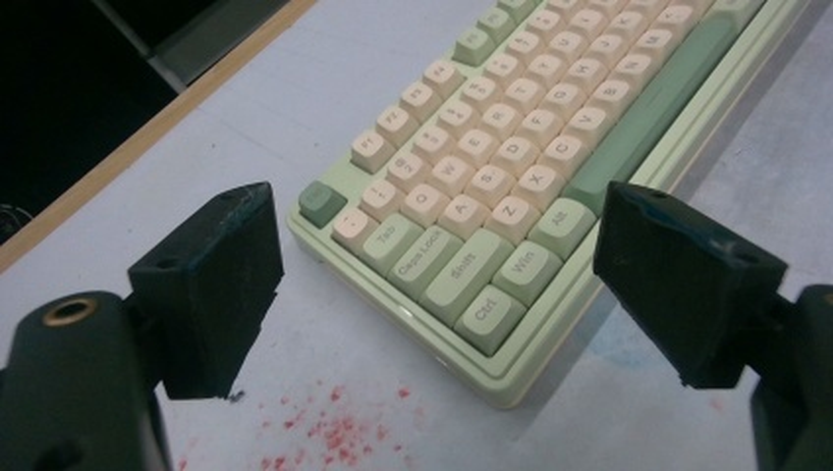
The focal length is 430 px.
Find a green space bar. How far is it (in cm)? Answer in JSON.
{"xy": [617, 157], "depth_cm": 17.2}
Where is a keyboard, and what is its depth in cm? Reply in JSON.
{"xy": [576, 95], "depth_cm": 19.6}
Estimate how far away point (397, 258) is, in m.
0.183
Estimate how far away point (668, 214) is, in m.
0.082
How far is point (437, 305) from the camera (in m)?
0.162
